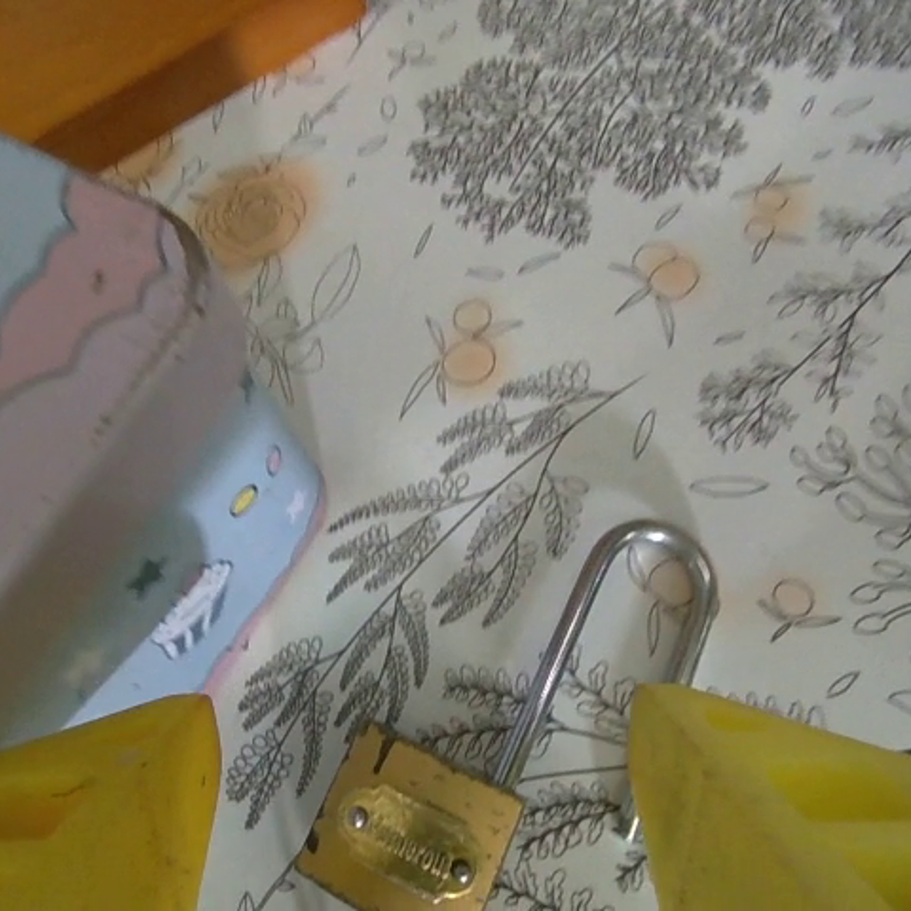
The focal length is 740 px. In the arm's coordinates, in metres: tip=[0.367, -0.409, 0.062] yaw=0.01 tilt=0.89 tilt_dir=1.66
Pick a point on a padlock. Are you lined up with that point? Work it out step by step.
Padlock: pixel (412, 830)
Spot straight below the gripper: (443, 743)
Offset right in the picture ≈ -0.005 m
Offset up in the picture ≈ -0.013 m
Picture right, in the arm's axes = (cos(yaw), sin(yaw)) = (cos(0.01), sin(0.01)) = (1.000, 0.010)
Picture up, in the arm's axes = (-sin(yaw), cos(yaw)) = (-0.010, 1.000)
Move = offset right · picture right + offset up · picture up = -0.005 · (1.000, 0.010) + (-0.013) · (-0.010, 1.000) = (-0.005, -0.013) m
Goal = tip + move = (0.367, -0.409) + (-0.005, -0.013) = (0.362, -0.422) m
Distance to move = √((-0.005)² + (-0.013)²) = 0.014 m
Lined up (within 0.02 m)? 0.014 < 0.02, so yes
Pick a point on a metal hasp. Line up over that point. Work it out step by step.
Metal hasp: pixel (650, 532)
Spot straight below the gripper: (443, 743)
Offset right in the picture ≈ 0.040 m
Offset up in the picture ≈ 0.037 m
Picture right, in the arm's axes = (cos(yaw), sin(yaw)) = (cos(0.01), sin(0.01)) = (1.000, 0.010)
Picture up, in the arm's axes = (-sin(yaw), cos(yaw)) = (-0.010, 1.000)
Move = offset right · picture right + offset up · picture up = 0.040 · (1.000, 0.010) + 0.037 · (-0.010, 1.000) = (0.040, 0.037) m
Goal = tip + move = (0.367, -0.409) + (0.040, 0.037) = (0.407, -0.372) m
Distance to move = √(0.040² + 0.037²) = 0.054 m
Lined up to begin with (within 0.02 m)? 0.054 ≥ 0.02, so no
